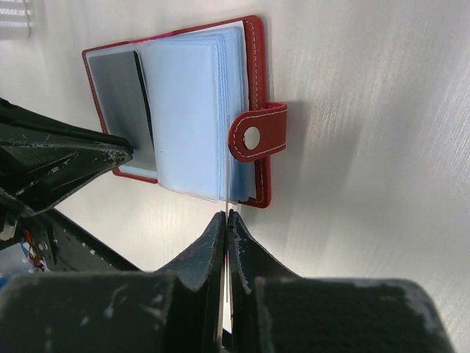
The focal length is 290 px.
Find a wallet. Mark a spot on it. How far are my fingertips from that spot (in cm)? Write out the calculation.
Where the fingertips would meet: pixel (227, 218), depth: about 14.9 cm
Wallet: pixel (181, 92), depth: about 17.3 cm
Ahead = object depth - fingertip depth = 17.3 - 14.9 = 2.4 cm
Right of the fingertips: about -2.8 cm
Down from the fingertips: about -7.2 cm
Distance = sqrt(ahead^2 + right^2 + down^2) = sqrt(2.4^2 + (-2.8)^2 + (-7.2)^2) = 8.1 cm
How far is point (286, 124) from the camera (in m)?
0.146
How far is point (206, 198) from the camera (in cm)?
19.2
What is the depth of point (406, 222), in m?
0.133
